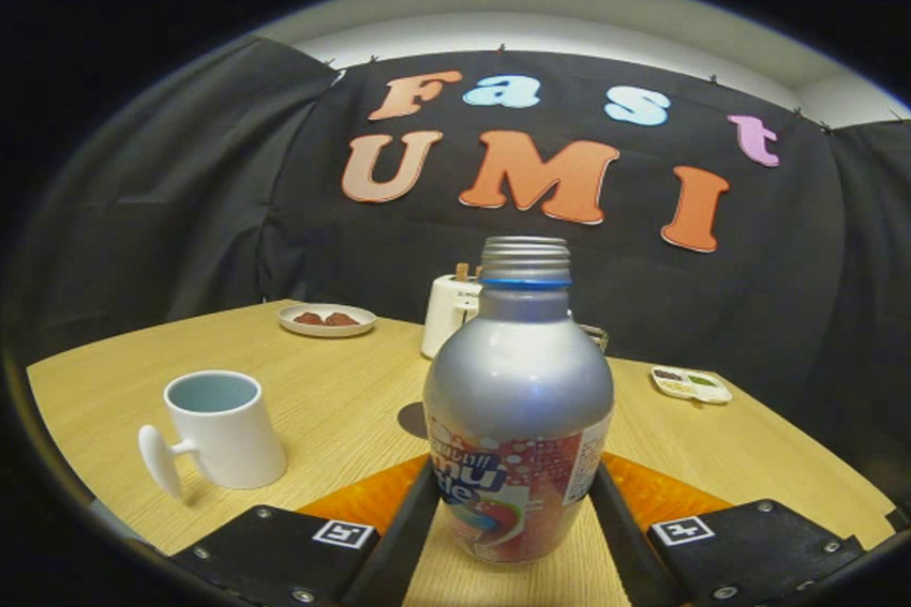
(1) What's the distance between the white cup located at (225, 431) and the white container located at (449, 315)?
Solution: 452 mm
(2) please estimate depth for the wooden table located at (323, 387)
Solution: 403 mm
(3) For a two-finger grasp, how wide is the silver bottle?
Solution: 62 mm
(4) nearer the camera? the orange coaster or the small white tray
Solution: the orange coaster
(5) Where along the depth axis is the silver bottle, counting from the camera?
Solution: 96 mm
